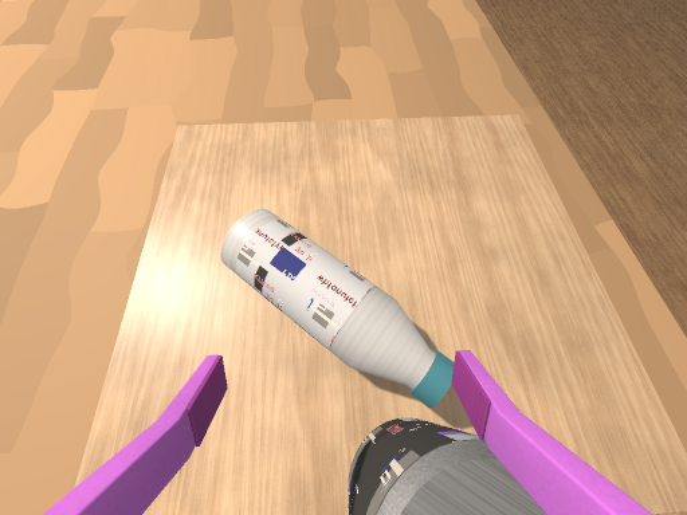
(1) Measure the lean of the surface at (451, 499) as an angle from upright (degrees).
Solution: 90
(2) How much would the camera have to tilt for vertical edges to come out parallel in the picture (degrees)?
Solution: 64
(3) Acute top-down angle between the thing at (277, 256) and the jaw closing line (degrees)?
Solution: 39
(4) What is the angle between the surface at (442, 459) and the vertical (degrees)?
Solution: 45
